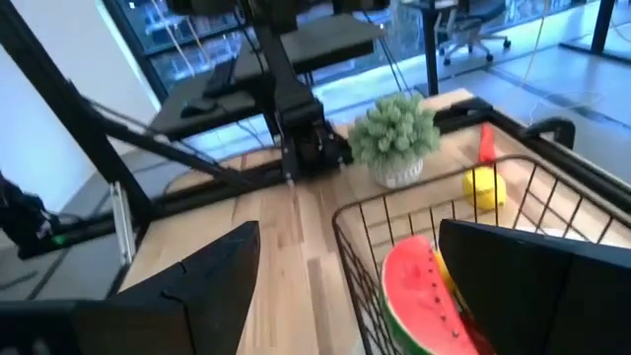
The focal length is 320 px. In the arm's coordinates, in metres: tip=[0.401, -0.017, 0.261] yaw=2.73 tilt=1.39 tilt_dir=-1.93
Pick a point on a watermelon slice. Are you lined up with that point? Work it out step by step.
Watermelon slice: at (424, 320)
Spot straight below the gripper: below the picture
Gap right in the picture ≈ 0.033 m
Gap up in the picture ≈ 0.092 m
Picture right, in the arm's axes = (cos(yaw), sin(yaw)) = (cos(2.73), sin(2.73)) = (-0.916, 0.400)
Picture up, in the arm's axes = (-sin(yaw), cos(yaw)) = (-0.400, -0.916)
Move = gap right × picture right + gap up × picture up = 0.033 × (-0.916, 0.400) + 0.092 × (-0.400, -0.916) = (-0.067, -0.071) m
New position = tip + move = (0.401, -0.017) + (-0.067, -0.071) = (0.334, -0.088) m
Length of the move = √((-0.067)² + (-0.071)²) = 0.098 m
Lined up (within 0.02 m)? 0.098 ≥ 0.02, so no
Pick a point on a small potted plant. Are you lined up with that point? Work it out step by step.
Small potted plant: at (392, 134)
Spot straight below the gripper: below the picture
Gap right in the picture ≈ 0.062 m
Gap up in the picture ≈ 0.352 m
Picture right, in the arm's axes = (cos(yaw), sin(yaw)) = (cos(2.73), sin(2.73)) = (-0.916, 0.400)
Picture up, in the arm's axes = (-sin(yaw), cos(yaw)) = (-0.400, -0.916)
Move = gap right × picture right + gap up × picture up = 0.062 × (-0.916, 0.400) + 0.352 × (-0.400, -0.916) = (-0.198, -0.298) m
New position = tip + move = (0.401, -0.017) + (-0.198, -0.298) = (0.203, -0.315) m
Length of the move = √((-0.198)² + (-0.298)²) = 0.358 m
Lined up (within 0.02 m)? 0.358 ≥ 0.02, so no
